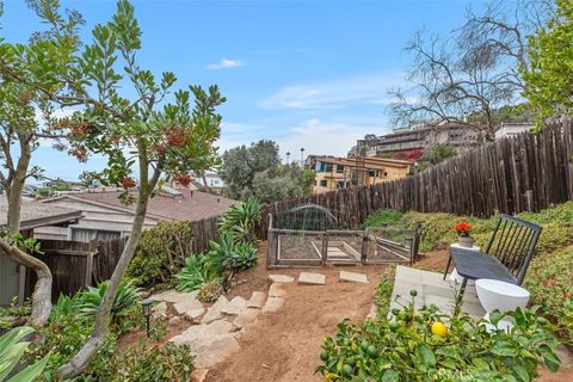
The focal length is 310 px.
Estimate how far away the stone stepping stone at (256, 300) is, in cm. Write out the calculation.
Endpoints: (247, 300), (265, 300)
Real size ≈ 26.7 cm
Apparent size = 265 - 247 = 18 px
Distance = focal length × real size / apparent size = 310 × 26.7 / 18 = 459.8 cm
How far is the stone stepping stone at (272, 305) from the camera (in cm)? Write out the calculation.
Endpoints: (262, 312), (284, 299)
Real size ≈ 35.4 cm
Apparent size = √((284 - 262)² + (312 - 299)²) = 26 px
Distance = focal length × real size / apparent size = 310 × 35.4 / 26 = 422.1 cm
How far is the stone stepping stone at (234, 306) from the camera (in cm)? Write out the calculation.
Endpoints: (226, 314), (243, 297)
Real size ≈ 35.2 cm
Apparent size = √((243 - 226)² + (314 - 297)²) = 24 px
Distance = focal length × real size / apparent size = 310 × 35.2 / 24 = 454.7 cm
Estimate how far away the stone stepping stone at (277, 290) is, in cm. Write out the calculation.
Endpoints: (268, 291), (286, 291)
Real size ≈ 28.3 cm
Apparent size = 286 - 268 = 18 px
Distance = focal length × real size / apparent size = 310 × 28.3 / 18 = 487.4 cm
